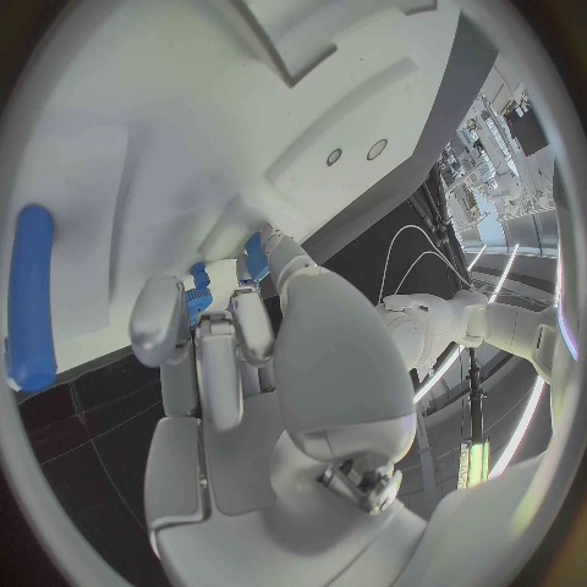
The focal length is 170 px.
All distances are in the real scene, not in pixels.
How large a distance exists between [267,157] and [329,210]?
0.414 ft

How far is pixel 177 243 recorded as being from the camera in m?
0.088

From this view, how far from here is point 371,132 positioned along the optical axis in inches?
3.38

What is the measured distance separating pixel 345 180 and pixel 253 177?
9.3 centimetres

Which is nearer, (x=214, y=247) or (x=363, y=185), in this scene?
(x=214, y=247)

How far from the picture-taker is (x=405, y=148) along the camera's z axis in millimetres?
131

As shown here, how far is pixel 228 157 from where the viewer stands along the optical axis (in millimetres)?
63

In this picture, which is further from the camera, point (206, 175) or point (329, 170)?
point (329, 170)

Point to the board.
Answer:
[148, 111]

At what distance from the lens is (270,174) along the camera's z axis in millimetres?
88

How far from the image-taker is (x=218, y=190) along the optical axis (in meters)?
0.076

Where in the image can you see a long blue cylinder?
(31, 295)

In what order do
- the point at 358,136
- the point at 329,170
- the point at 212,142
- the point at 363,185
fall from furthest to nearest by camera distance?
the point at 363,185 > the point at 329,170 > the point at 358,136 > the point at 212,142

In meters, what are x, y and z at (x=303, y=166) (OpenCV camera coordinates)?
(0.010, -0.063, 0.090)

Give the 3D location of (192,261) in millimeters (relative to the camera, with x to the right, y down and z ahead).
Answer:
(-74, -20, 115)

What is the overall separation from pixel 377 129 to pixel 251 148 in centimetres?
9.1

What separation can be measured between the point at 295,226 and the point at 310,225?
0.033m

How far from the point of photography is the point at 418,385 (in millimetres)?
907

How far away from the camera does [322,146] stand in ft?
0.266
